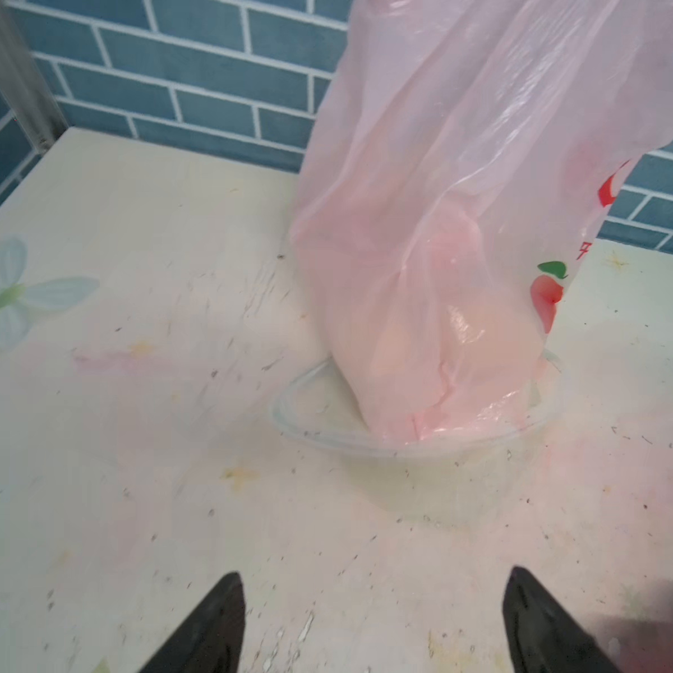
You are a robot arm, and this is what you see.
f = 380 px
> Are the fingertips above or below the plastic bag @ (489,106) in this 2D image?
below
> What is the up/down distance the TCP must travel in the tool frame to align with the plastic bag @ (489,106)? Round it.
11 cm up
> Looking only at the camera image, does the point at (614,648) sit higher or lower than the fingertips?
lower
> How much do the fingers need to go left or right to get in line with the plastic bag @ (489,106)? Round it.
6 cm right
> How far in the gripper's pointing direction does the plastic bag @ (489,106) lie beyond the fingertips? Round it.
roughly 15 cm
